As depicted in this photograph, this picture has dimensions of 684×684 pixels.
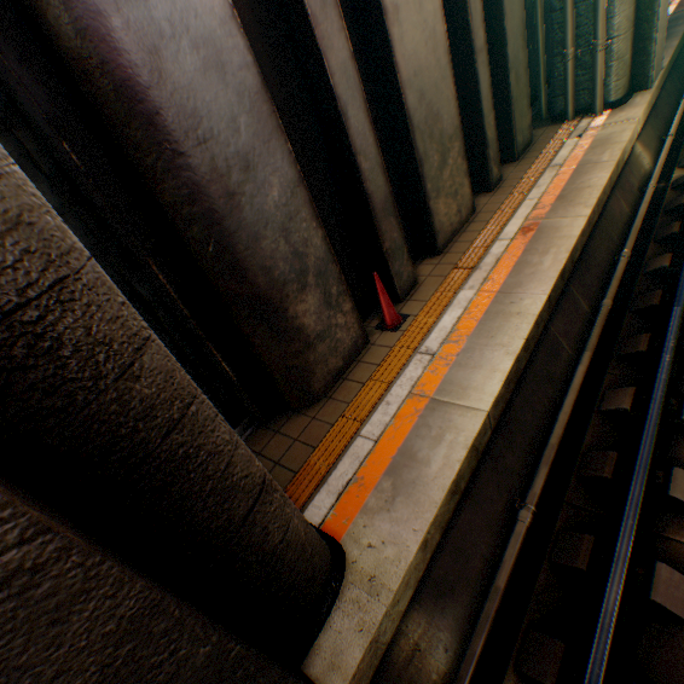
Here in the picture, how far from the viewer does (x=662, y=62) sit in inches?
405

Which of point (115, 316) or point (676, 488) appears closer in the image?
point (115, 316)

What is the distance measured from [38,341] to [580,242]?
21.7 ft

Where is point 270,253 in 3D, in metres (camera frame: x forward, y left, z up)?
(3.97, 0.73, 0.89)

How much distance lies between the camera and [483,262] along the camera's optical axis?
19.6ft

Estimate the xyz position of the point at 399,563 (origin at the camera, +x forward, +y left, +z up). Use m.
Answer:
(3.01, -0.46, -1.78)

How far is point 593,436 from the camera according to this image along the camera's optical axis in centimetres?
455

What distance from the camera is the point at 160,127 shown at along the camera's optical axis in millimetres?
3084

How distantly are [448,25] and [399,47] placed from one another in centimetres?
220

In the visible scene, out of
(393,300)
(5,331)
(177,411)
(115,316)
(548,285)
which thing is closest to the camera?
(5,331)

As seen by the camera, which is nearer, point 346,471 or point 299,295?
point 346,471

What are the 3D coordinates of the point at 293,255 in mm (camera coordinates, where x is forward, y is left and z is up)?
(4202, 529, 916)

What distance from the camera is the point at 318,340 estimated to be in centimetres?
466

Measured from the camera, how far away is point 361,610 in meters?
2.84

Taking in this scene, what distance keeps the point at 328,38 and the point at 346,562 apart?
515cm

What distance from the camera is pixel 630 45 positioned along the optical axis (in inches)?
339

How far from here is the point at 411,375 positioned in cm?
463

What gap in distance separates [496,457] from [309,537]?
90.4 inches

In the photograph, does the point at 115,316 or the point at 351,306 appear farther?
the point at 351,306

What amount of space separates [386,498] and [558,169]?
286 inches

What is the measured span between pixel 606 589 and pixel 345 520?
7.24ft

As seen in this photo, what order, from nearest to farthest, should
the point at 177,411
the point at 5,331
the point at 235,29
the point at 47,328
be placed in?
the point at 5,331, the point at 47,328, the point at 177,411, the point at 235,29

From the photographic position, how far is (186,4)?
3.10 meters
